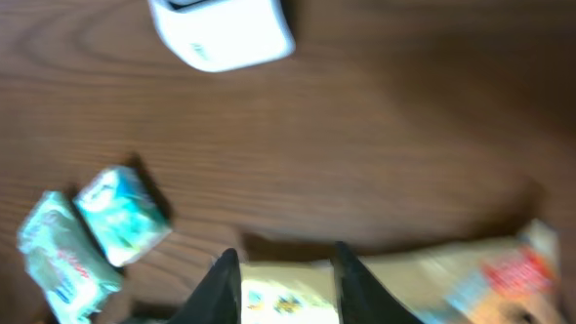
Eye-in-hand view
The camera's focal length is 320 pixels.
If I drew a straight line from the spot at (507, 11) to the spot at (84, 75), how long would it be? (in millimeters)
386 mm

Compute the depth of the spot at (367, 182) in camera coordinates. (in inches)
10 in

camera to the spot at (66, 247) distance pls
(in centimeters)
28 cm

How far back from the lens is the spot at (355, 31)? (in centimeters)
25 cm

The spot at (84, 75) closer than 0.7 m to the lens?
Yes

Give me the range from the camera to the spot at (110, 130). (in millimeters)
313 mm

